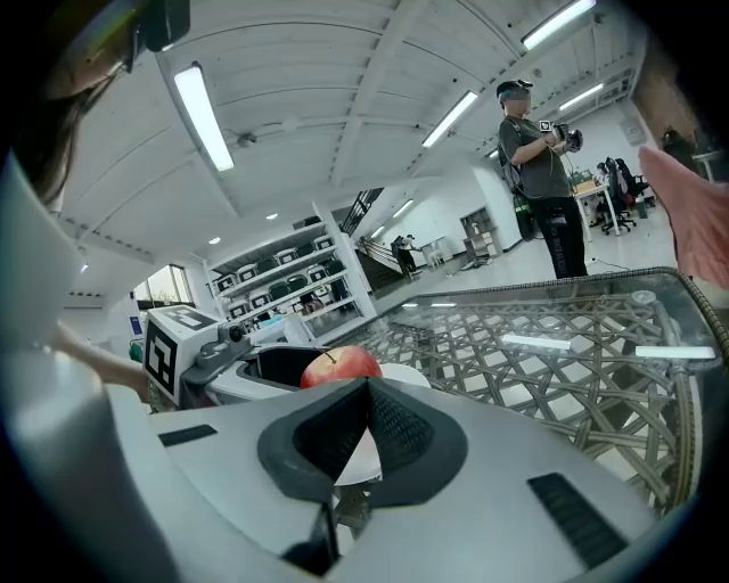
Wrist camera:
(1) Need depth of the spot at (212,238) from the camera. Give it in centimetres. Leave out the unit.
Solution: 247.3
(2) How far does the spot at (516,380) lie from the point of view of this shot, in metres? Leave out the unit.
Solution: 0.120
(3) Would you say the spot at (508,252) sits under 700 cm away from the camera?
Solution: yep
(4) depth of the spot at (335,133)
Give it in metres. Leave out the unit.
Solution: 2.025
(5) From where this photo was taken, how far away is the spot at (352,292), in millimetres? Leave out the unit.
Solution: 3167
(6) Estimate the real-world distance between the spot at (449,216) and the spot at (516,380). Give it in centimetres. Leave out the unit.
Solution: 574.5
